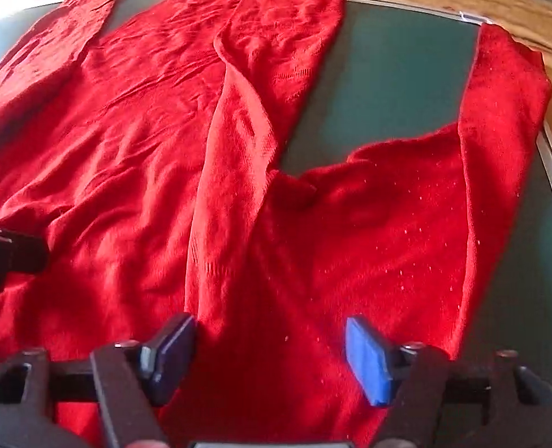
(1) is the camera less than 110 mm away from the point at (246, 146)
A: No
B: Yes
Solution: A
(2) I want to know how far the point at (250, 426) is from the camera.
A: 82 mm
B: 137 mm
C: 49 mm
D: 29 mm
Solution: B
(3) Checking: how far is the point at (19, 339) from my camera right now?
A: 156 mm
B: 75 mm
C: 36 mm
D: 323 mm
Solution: A
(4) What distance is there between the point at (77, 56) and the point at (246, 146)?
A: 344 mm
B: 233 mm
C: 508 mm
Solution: B
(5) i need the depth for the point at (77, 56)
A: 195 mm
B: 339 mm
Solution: B
